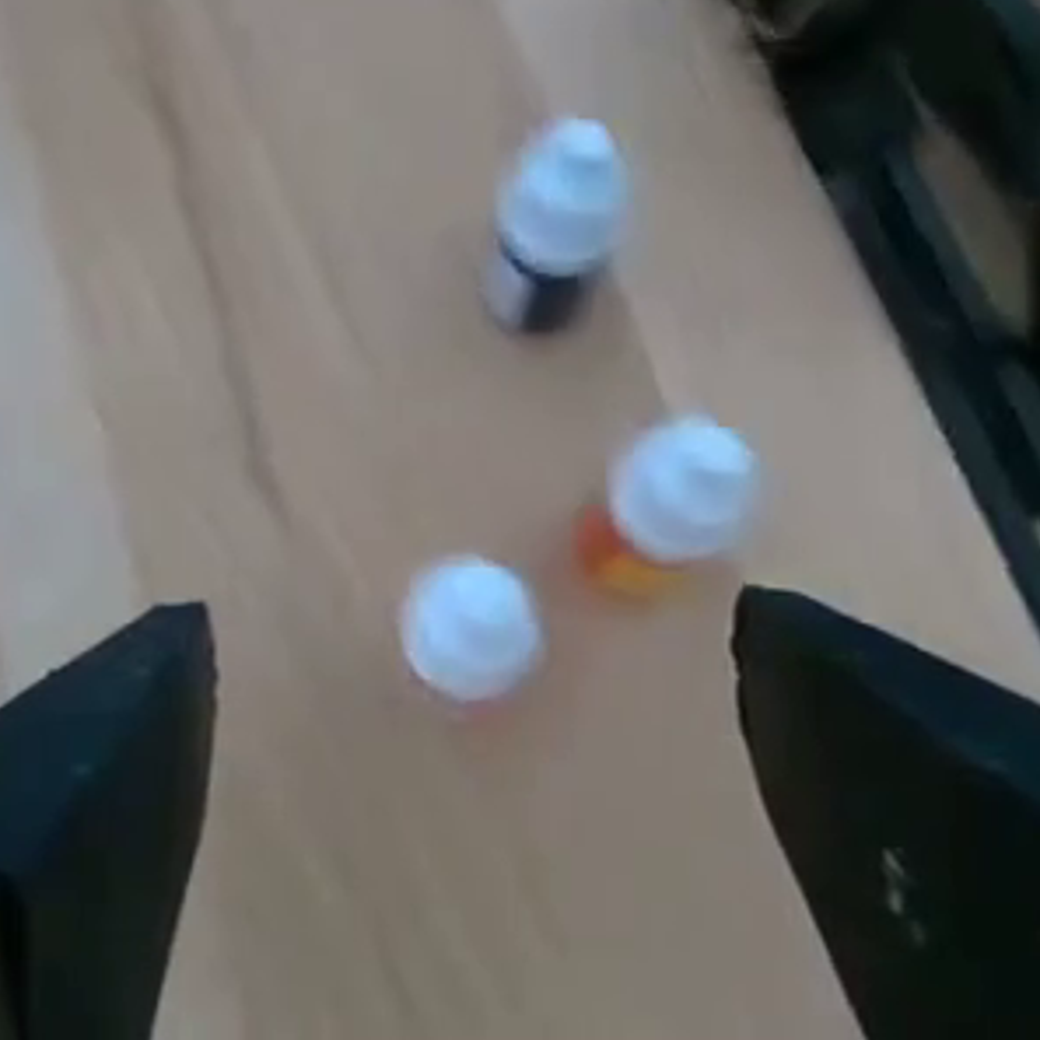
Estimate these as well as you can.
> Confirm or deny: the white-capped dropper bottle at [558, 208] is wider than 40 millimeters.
no
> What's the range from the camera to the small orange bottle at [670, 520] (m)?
approx. 0.145 meters
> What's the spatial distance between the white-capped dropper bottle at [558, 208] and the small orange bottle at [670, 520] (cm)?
approx. 4.5 centimeters
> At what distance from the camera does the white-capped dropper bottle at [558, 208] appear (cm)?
approx. 15.7 centimeters
